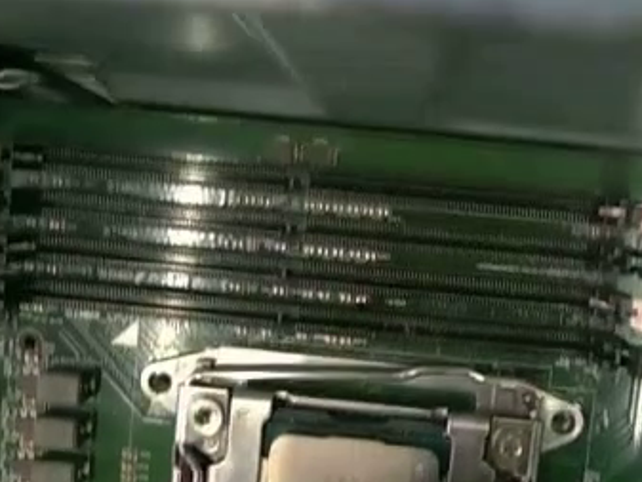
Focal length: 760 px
| distance from camera to the spot at pixel column 467, row 429 | 17 centimeters |
| distance from camera to the spot at pixel column 317, row 172 | 18 centimeters |
| distance from camera to the spot at pixel column 623, row 218 | 16 centimeters |
| distance from camera to the spot at pixel column 591, row 393 | 17 centimeters |
